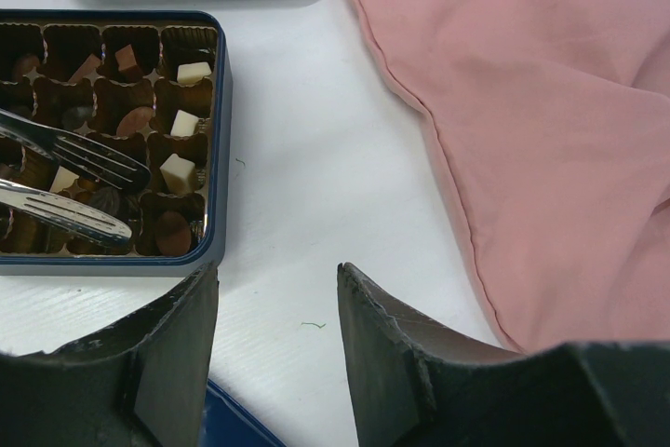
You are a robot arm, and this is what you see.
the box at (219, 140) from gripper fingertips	14 cm
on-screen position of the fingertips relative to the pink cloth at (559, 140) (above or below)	below
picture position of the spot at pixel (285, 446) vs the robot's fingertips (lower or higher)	lower
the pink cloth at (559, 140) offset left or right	right 21 cm
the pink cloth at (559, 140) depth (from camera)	29 cm
